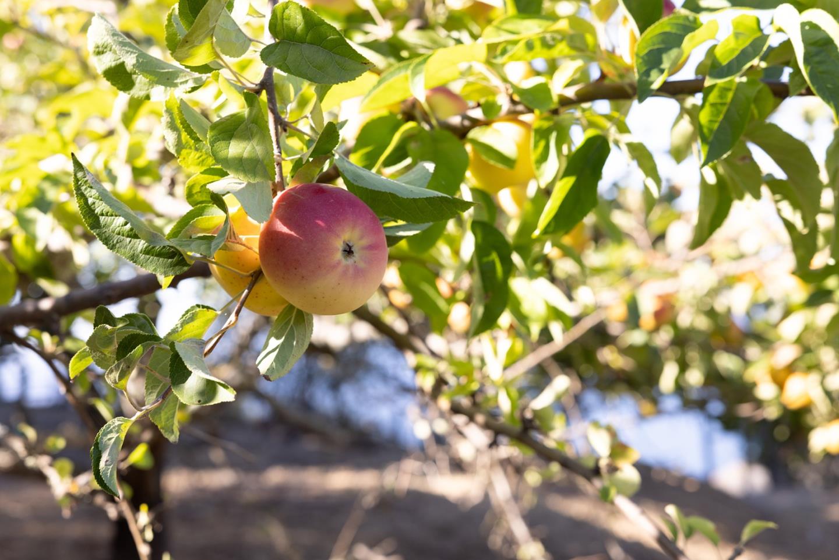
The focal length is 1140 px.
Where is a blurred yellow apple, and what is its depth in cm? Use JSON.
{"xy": [245, 267], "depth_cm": 61.2}
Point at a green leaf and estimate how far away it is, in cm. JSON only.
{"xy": [398, 196], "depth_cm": 58.4}
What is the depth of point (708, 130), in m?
0.666
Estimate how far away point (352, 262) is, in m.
0.591
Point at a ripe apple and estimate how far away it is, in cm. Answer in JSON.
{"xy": [323, 249], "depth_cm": 57.7}
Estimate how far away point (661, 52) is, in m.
0.648
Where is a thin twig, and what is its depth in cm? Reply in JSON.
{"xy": [275, 129], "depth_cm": 58.9}
